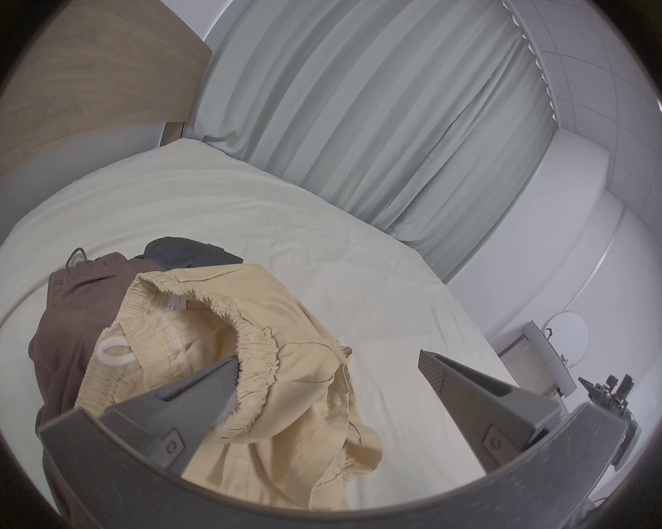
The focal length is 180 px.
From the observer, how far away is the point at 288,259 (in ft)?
1.413

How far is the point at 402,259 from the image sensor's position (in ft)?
3.523

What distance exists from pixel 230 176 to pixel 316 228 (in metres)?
0.392

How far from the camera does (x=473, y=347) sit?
0.666 meters

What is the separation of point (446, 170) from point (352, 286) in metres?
1.320

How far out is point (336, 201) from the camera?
3.966 ft

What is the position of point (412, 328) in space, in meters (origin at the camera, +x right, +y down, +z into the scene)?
(0.242, 0.191, 0.502)

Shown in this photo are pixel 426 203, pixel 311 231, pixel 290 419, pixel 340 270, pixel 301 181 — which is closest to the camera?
pixel 290 419

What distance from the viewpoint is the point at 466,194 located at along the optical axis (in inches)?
52.54

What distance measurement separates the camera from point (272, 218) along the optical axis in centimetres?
54.2

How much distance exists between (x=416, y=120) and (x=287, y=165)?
87.6 cm

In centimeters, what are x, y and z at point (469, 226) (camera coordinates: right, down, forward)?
(140.9, -38.8, 157.5)

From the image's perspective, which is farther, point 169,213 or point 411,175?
point 411,175

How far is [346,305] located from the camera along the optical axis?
42.2 centimetres

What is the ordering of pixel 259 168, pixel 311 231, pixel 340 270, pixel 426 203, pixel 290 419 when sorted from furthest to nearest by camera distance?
pixel 426 203 > pixel 259 168 > pixel 311 231 > pixel 340 270 > pixel 290 419

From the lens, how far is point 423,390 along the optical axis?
13.08 inches

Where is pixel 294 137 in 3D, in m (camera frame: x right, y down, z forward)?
(-0.200, -0.709, 0.886)

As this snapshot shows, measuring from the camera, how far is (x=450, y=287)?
79.37 inches

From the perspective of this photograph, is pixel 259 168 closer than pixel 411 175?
Yes

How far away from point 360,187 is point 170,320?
124.3 centimetres

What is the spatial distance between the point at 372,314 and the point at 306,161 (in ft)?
3.124

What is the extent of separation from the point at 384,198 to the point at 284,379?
1.382 metres

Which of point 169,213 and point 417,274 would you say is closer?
point 169,213
